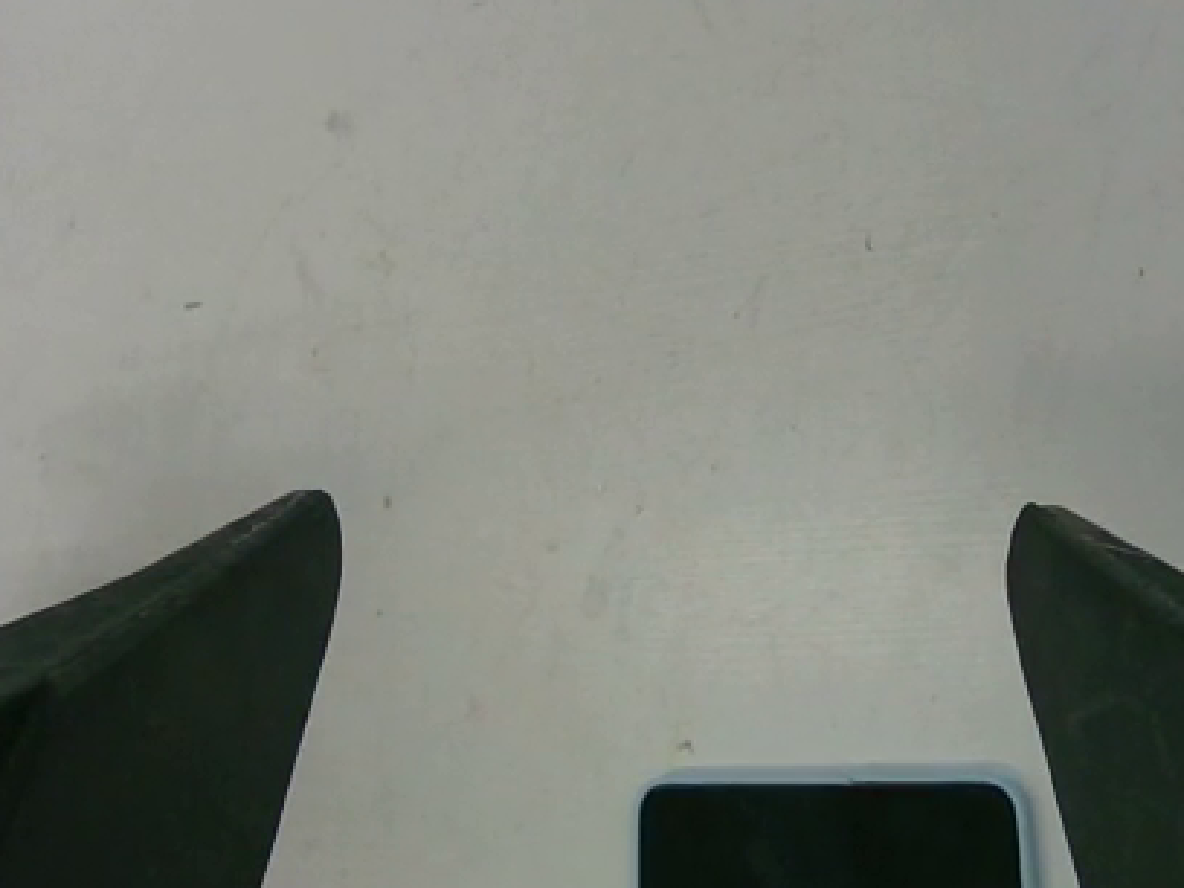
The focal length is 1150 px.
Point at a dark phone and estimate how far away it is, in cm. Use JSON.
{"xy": [770, 880], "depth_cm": 42.9}
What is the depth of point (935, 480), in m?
0.457
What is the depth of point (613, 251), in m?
0.543
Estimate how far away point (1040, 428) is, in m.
0.447
